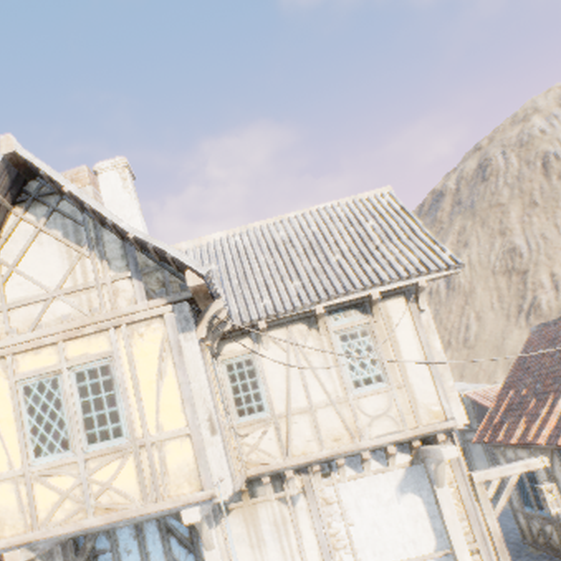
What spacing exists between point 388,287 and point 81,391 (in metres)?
6.44

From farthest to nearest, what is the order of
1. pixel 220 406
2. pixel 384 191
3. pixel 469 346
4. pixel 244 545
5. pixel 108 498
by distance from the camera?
1. pixel 469 346
2. pixel 384 191
3. pixel 244 545
4. pixel 220 406
5. pixel 108 498

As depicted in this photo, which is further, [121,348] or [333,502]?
[333,502]

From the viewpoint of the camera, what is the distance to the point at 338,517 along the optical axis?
1076 centimetres

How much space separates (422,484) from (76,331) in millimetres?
7602

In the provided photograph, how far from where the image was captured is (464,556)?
10186 mm

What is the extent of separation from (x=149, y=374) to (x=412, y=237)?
7.10 metres

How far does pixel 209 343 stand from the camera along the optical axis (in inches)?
351

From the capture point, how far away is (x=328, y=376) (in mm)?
11018

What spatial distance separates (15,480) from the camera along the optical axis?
289 inches

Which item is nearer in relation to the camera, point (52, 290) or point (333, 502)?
point (52, 290)

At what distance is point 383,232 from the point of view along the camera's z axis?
1291 centimetres

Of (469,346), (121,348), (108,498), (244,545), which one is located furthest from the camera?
(469,346)

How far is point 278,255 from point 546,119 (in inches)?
3473

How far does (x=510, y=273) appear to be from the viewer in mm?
66261

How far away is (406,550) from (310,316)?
16.7 feet

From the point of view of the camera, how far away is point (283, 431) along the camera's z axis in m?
10.7

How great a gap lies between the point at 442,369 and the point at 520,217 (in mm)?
68556

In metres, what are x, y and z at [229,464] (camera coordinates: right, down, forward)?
(-0.80, 2.82, 7.83)

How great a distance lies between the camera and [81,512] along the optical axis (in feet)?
23.8

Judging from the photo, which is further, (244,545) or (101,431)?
(244,545)

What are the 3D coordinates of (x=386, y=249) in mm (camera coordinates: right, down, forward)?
(2260, -633, 12326)

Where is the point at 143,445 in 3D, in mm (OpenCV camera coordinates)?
(-2081, 2504, 7573)
